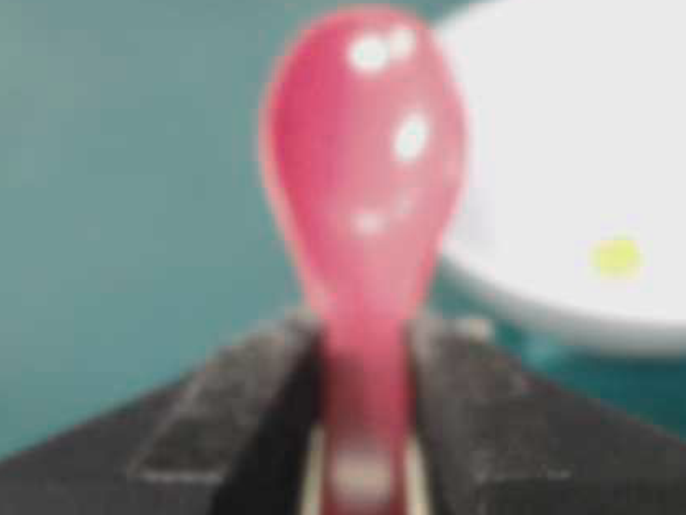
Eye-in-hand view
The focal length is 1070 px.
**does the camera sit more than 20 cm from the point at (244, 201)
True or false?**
true

